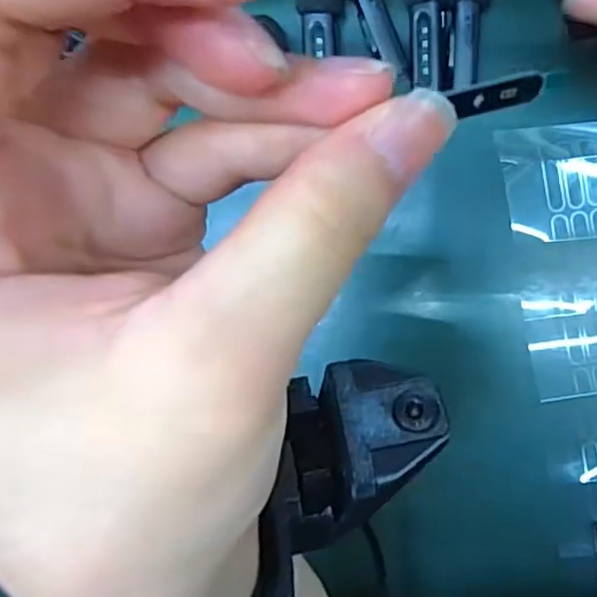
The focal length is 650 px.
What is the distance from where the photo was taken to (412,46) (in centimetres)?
28.9

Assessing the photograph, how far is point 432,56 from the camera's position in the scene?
28.5cm

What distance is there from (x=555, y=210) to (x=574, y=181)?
1.6cm

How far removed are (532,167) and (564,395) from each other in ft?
0.343

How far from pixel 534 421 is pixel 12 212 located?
25.5 centimetres

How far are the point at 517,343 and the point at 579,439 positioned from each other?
2.07 inches

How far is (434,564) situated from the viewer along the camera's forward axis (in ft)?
1.019

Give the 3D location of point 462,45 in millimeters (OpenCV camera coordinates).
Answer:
(75, -116, 281)

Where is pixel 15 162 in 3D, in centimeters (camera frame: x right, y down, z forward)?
(-3.5, -1.8, 9.0)

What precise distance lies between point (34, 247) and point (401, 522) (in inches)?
10.22

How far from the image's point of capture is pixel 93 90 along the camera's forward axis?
0.107m

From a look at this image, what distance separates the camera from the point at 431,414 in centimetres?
15.7

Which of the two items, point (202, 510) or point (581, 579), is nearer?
point (202, 510)

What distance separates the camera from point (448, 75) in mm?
284

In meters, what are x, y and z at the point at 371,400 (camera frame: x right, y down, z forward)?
(0.018, 0.024, 0.157)

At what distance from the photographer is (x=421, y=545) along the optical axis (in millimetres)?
312

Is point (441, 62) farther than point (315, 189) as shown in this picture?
Yes

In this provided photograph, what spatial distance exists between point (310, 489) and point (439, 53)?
0.683 ft

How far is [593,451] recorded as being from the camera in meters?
0.287

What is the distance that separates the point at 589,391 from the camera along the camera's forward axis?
280 millimetres
